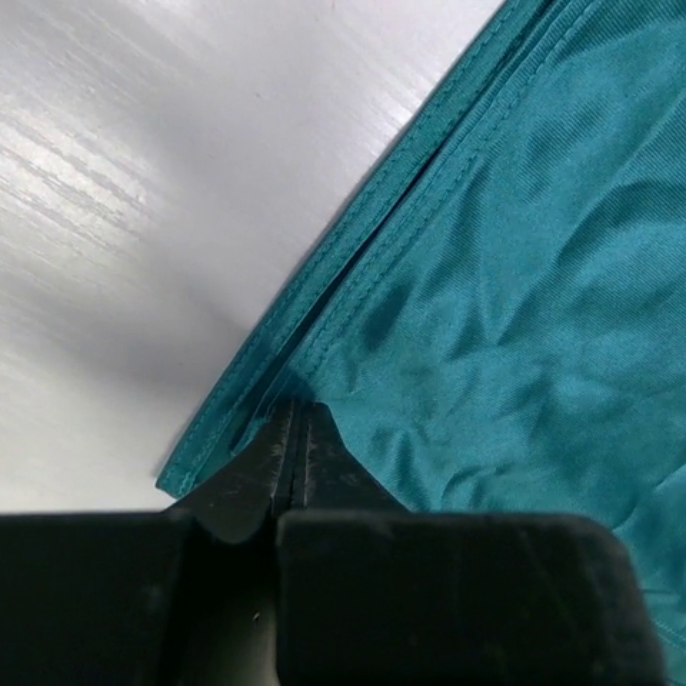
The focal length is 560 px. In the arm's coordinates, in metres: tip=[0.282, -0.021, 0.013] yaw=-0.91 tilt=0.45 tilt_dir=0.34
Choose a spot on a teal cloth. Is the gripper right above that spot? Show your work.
Teal cloth: pixel (532, 322)
Spot straight below the gripper: (301, 404)
Offset right in the image ≈ 0.063 m
Offset up in the image ≈ 0.021 m
Image right, in the arm's axes = (cos(yaw), sin(yaw)) = (cos(-0.91), sin(-0.91)) = (0.614, -0.790)
Image up, in the arm's axes = (-sin(yaw), cos(yaw)) = (0.790, 0.614)
Move = offset right · image right + offset up · image up = 0.063 · (0.614, -0.790) + 0.021 · (0.790, 0.614) = (0.055, -0.037) m
Target = tip + move = (0.282, -0.021) + (0.055, -0.037) = (0.337, -0.058) m
Length of the move = √(0.055² + (-0.037)²) = 0.066 m
Lined up (within 0.02 m)? 0.066 ≥ 0.02, so no
